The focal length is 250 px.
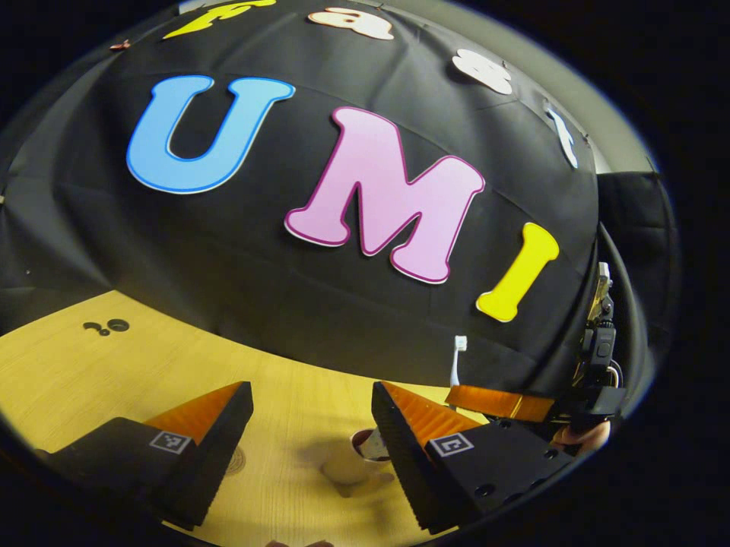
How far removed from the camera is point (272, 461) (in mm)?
231

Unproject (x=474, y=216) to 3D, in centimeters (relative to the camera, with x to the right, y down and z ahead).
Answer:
(25.5, -14.4, 50.4)

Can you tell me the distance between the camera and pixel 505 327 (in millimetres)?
624

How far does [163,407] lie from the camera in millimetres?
218

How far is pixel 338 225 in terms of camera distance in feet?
1.444

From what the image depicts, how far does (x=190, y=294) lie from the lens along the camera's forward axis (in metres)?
0.437

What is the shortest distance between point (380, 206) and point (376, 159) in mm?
107

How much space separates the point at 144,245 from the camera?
0.367 meters

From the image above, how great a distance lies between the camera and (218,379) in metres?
0.360

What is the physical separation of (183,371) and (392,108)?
0.728 metres

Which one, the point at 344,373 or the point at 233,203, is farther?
the point at 344,373

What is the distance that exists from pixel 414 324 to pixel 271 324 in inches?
12.89

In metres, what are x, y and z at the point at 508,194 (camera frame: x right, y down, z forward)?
(0.373, -0.223, 0.511)

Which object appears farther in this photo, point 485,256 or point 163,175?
point 485,256

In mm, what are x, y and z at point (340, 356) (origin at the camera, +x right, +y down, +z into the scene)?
(-54, 231, 562)

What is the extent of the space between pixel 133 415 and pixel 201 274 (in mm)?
352

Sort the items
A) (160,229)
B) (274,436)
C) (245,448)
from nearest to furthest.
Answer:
(245,448) < (274,436) < (160,229)

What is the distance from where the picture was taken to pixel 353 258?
472 mm

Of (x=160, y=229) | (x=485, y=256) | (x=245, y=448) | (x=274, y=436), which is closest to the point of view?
(x=245, y=448)

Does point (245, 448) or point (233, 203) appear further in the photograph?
point (233, 203)

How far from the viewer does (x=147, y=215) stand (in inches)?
13.62

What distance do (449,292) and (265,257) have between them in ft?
1.353

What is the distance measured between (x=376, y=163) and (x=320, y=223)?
0.172 meters
